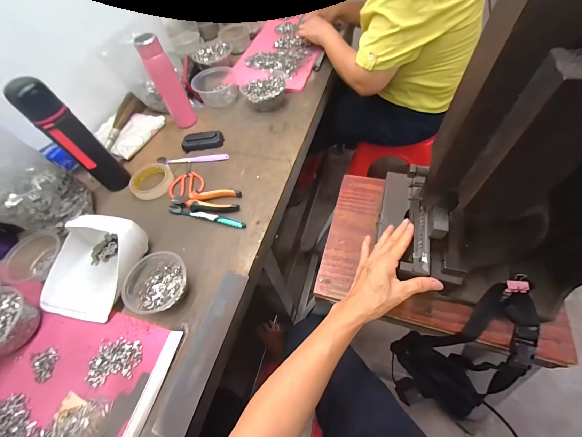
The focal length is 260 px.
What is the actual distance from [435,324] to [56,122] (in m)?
0.772

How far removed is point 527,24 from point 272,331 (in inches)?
37.36

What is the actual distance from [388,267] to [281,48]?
86.9cm

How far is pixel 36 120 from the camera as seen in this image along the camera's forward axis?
1.538ft

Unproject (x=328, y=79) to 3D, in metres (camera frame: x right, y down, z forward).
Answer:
(0.114, -0.427, 0.795)

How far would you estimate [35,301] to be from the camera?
0.453 metres

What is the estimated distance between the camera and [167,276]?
0.484 meters

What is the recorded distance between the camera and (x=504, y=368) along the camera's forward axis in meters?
0.418

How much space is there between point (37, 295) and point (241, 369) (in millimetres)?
631

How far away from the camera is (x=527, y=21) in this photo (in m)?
0.182

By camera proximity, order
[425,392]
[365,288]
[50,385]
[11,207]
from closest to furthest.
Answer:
[365,288], [50,385], [11,207], [425,392]

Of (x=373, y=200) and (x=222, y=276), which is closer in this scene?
(x=222, y=276)

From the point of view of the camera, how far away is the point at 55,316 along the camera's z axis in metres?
0.461

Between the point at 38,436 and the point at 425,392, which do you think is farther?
the point at 425,392

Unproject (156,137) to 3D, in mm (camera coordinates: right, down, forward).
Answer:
(-378, -228, 726)

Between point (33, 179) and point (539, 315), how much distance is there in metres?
0.928

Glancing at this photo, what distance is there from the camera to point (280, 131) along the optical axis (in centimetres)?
69.4

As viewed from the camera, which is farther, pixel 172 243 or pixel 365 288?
pixel 172 243

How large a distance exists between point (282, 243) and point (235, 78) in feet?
2.091

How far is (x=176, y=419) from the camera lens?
1.209 ft

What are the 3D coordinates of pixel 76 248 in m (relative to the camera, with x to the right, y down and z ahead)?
(-0.417, 0.059, 0.503)

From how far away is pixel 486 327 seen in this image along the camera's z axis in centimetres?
41.5

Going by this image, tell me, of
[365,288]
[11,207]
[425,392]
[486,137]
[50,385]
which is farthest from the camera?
[425,392]
